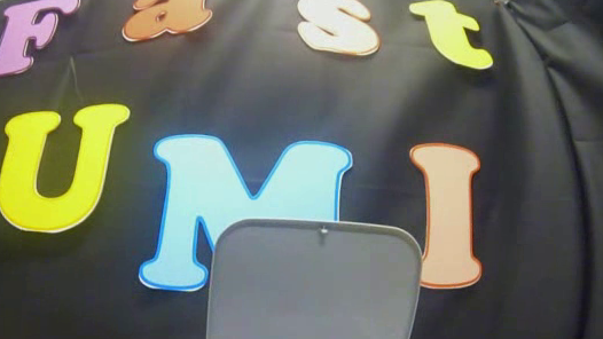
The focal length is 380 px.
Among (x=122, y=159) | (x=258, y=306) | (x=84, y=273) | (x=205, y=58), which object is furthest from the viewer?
(x=205, y=58)

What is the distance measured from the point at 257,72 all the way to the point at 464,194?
46.6 cm

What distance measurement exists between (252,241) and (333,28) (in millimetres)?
642

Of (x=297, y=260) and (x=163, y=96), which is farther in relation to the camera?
(x=163, y=96)

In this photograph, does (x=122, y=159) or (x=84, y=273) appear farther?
(x=122, y=159)

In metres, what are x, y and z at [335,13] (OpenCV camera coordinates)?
(0.097, -0.413, 0.783)

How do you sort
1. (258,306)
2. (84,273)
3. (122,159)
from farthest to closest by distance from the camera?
(122,159)
(84,273)
(258,306)

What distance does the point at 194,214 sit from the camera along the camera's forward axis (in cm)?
56.3

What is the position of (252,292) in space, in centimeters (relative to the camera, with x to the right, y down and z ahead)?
(-3.9, 11.8, 29.1)

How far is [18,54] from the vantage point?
2.134ft

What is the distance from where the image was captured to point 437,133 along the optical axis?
68.7cm

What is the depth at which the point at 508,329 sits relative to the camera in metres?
0.577

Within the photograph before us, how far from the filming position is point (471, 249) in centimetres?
61.9

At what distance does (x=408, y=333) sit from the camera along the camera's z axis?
313mm

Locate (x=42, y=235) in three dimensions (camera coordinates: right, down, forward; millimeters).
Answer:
(-460, 117, 528)

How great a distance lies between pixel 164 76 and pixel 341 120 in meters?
0.352

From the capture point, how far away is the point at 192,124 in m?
0.636

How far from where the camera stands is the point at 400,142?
666 mm

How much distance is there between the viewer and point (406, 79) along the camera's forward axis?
0.724 meters

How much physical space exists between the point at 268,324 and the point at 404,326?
13.2 cm

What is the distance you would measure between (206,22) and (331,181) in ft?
1.576

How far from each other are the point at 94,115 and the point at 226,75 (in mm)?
270

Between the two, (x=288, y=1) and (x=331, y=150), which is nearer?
(x=331, y=150)
